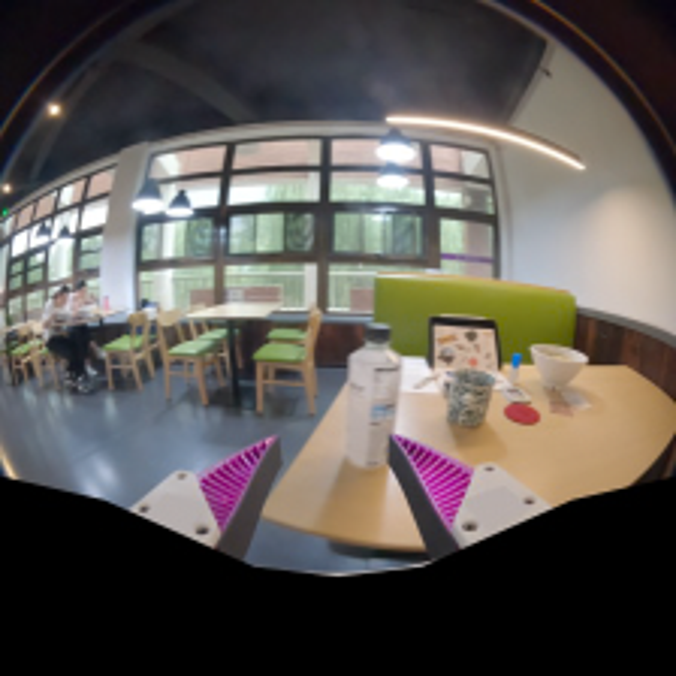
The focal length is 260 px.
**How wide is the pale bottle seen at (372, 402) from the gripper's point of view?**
about 6.3 cm

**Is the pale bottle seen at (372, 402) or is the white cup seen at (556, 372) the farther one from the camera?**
the white cup

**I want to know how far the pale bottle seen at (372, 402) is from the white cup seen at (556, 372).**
about 55.1 cm

